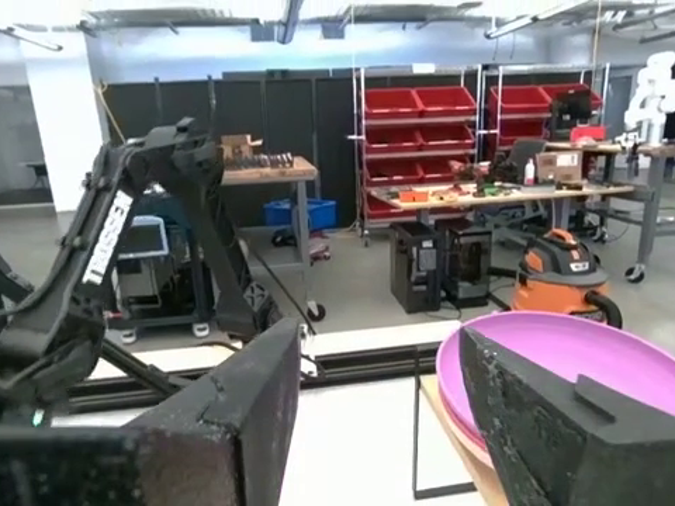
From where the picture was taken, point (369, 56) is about 473 centimeters away.
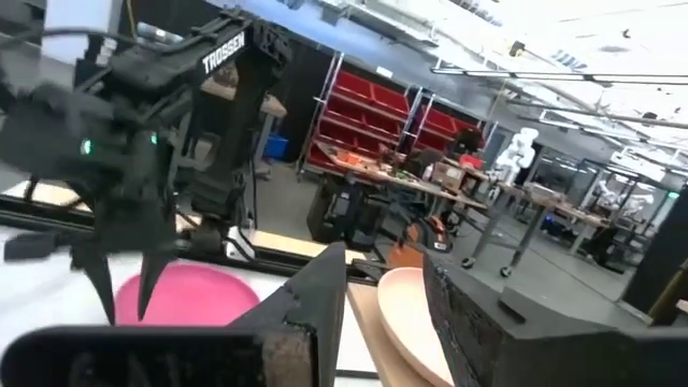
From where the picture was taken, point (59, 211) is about 58 centimeters away.
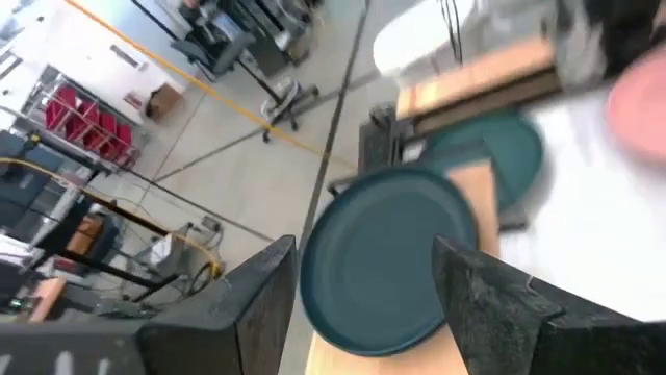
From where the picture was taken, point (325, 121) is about 242 centimeters away.
